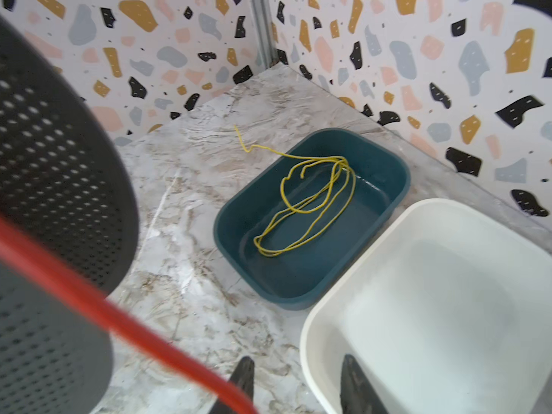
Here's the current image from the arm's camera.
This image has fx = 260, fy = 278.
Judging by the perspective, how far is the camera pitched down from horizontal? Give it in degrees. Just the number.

51

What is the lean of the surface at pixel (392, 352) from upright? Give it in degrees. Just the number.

90

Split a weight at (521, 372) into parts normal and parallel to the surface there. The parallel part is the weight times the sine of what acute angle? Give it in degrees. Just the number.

86

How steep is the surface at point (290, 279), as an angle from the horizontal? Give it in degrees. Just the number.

1

